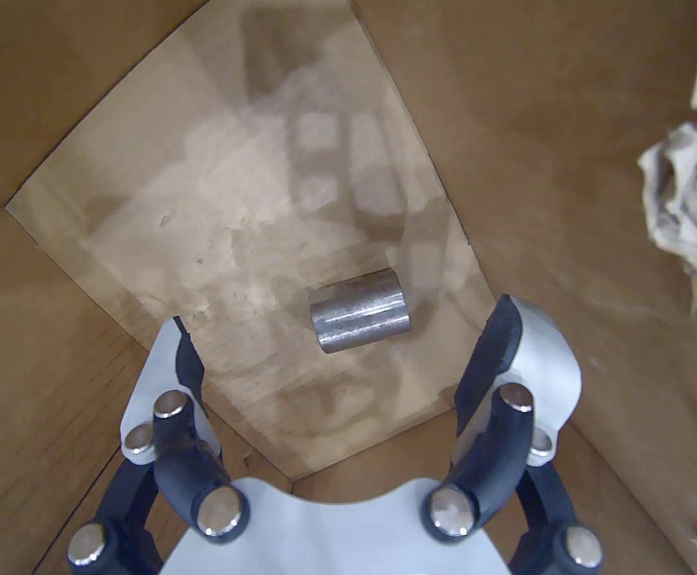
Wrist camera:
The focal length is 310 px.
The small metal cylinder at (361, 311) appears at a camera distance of 18 centimeters.
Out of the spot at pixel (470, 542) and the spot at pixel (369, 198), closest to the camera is the spot at pixel (470, 542).
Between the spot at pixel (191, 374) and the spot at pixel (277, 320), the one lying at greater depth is the spot at pixel (277, 320).
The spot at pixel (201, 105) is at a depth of 17 centimeters.
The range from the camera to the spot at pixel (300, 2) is 15 centimeters.
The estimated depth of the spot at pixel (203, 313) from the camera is 21 centimeters.
